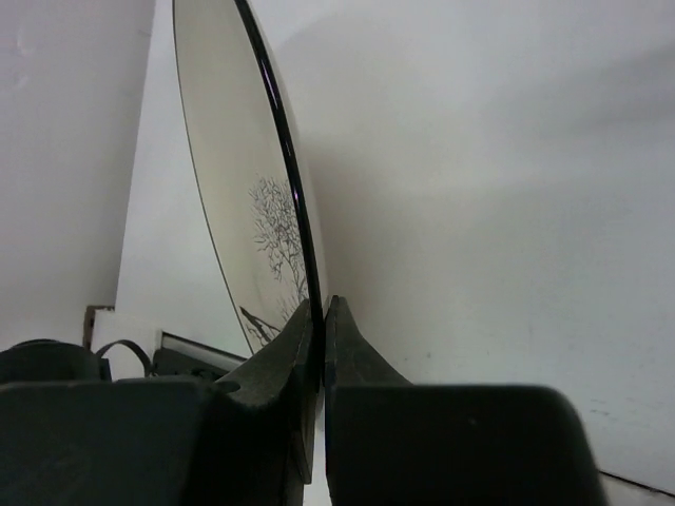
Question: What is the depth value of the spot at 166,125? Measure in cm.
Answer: 44.4 centimeters.

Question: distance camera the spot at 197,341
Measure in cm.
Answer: 34.1 centimeters.

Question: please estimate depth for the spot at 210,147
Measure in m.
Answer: 0.220 meters.

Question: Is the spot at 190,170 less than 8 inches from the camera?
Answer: Nope.

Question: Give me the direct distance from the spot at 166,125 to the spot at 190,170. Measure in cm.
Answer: 9.4 centimeters.

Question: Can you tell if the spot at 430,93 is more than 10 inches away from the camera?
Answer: Nope.

